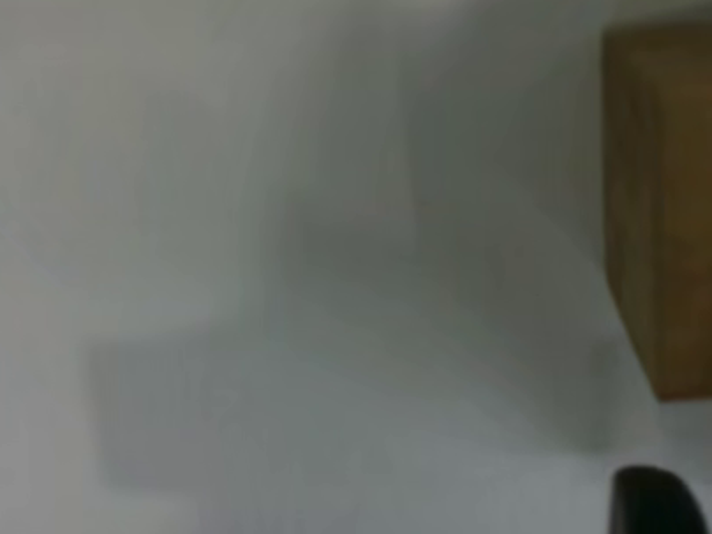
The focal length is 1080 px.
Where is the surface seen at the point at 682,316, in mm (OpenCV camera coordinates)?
(32, 5, 105)

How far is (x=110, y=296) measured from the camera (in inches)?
5.74

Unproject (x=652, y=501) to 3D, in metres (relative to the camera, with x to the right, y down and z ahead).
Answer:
(0.031, 0.025, 0.110)

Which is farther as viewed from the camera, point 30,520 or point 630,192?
point 30,520

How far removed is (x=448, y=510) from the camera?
15.5 cm

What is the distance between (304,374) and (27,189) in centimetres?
4.3

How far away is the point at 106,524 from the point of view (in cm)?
15.9

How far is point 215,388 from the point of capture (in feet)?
0.491

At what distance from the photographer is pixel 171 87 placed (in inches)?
5.32

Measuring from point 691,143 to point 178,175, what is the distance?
0.219 feet

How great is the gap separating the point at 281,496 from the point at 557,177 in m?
0.061

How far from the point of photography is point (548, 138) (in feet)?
0.440

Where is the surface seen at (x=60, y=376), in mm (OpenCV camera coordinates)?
(-40, 15, 151)

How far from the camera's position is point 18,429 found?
154mm

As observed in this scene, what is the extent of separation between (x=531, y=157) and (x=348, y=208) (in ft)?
0.080

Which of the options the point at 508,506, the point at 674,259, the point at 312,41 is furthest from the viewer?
the point at 508,506

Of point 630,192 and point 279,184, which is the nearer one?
point 630,192

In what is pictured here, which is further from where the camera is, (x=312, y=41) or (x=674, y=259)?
(x=312, y=41)

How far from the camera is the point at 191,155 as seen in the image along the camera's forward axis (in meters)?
0.138

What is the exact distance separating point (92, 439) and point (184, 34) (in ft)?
0.192

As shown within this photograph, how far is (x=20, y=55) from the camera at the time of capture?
135 mm

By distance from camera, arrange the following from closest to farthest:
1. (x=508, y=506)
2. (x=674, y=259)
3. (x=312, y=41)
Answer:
1. (x=674, y=259)
2. (x=312, y=41)
3. (x=508, y=506)
